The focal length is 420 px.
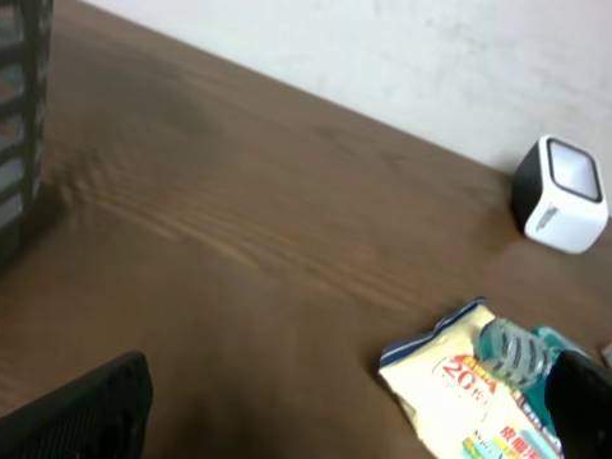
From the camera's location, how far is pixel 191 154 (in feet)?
1.26

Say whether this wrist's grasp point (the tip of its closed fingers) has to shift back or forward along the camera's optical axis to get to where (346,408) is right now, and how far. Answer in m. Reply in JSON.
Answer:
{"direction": "forward", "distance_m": 0.150}

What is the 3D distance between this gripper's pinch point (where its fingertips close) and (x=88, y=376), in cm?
5.1

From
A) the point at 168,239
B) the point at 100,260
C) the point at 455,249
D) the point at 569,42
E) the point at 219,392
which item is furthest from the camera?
the point at 569,42

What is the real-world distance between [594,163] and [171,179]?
0.48 m

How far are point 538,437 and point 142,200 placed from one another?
1.007 ft

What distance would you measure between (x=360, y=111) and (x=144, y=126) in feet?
0.98

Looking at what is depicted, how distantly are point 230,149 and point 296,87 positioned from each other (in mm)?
207

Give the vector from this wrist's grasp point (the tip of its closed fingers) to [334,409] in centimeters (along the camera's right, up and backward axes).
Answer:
(1.0, -7.2, -14.7)

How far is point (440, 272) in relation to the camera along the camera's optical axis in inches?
14.49

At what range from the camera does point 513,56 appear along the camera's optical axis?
0.50 m

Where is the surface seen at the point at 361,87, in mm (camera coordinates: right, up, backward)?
(76, 194, -559)

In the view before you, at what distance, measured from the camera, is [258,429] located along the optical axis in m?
0.22

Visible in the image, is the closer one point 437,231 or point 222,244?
point 222,244

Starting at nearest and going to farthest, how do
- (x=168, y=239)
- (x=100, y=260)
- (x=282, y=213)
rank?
(x=100, y=260) → (x=168, y=239) → (x=282, y=213)

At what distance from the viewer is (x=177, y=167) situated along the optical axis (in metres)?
0.37

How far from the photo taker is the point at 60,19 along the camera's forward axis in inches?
19.75

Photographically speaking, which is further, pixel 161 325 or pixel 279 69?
pixel 279 69

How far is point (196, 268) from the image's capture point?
293 mm

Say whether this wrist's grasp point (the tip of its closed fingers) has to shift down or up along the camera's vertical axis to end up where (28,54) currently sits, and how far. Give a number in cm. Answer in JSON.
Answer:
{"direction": "up", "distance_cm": 10.5}

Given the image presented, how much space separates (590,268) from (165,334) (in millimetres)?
466

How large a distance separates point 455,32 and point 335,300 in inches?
15.32

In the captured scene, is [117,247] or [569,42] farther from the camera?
[569,42]

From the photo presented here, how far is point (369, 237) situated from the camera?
0.37m

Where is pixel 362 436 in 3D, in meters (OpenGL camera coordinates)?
(0.033, -0.119, -0.235)

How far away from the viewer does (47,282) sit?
252mm

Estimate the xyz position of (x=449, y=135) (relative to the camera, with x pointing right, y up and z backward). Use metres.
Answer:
(0.204, 0.134, -0.573)
